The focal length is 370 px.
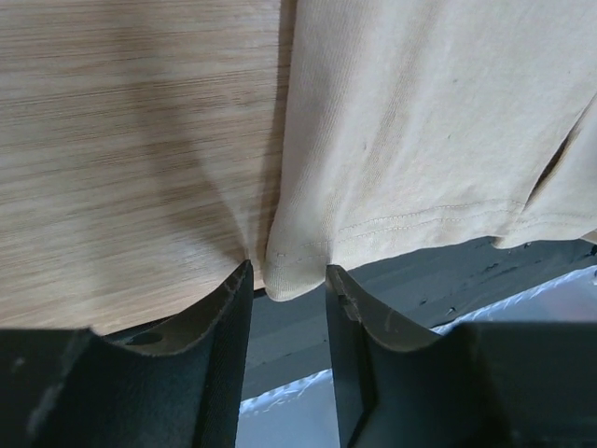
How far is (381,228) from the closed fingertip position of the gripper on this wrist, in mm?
45

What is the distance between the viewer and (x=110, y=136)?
0.10m

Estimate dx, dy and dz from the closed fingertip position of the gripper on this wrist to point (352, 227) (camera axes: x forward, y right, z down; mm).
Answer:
(6, 26, -18)

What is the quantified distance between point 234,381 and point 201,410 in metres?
0.04

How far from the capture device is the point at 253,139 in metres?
0.11

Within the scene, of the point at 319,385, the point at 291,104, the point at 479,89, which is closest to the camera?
the point at 291,104

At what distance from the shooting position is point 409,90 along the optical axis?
117 millimetres

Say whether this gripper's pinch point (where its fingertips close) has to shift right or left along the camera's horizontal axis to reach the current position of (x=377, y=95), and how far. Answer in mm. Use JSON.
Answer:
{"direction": "right", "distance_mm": 27}

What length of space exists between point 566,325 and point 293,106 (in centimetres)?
9.0

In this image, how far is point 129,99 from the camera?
90 mm

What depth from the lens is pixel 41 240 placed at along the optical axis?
10.7cm

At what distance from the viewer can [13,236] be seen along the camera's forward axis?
10.3 cm

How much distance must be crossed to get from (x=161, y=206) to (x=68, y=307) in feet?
0.18

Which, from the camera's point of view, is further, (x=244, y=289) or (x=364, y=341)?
(x=244, y=289)

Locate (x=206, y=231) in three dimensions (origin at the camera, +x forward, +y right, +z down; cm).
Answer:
(13.1, -3.3, 0.2)

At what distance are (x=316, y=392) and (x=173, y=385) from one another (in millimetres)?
260

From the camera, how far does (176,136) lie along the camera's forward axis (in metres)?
0.10

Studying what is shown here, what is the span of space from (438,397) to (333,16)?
0.09 meters

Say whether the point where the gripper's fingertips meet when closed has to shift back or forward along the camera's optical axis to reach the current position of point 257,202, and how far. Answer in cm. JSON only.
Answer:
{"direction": "back", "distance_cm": 1.9}

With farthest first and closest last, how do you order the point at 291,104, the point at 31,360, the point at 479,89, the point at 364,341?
the point at 479,89
the point at 291,104
the point at 364,341
the point at 31,360

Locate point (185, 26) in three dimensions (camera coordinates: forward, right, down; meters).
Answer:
(0.085, -0.027, -0.046)

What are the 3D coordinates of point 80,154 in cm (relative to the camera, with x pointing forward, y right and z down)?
(9.5, -5.7, -1.9)

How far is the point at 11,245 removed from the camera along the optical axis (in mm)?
104

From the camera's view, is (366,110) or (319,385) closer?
(366,110)

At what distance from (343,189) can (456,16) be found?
63 millimetres

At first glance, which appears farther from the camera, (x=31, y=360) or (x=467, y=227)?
(x=467, y=227)

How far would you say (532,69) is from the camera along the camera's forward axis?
13.2 centimetres
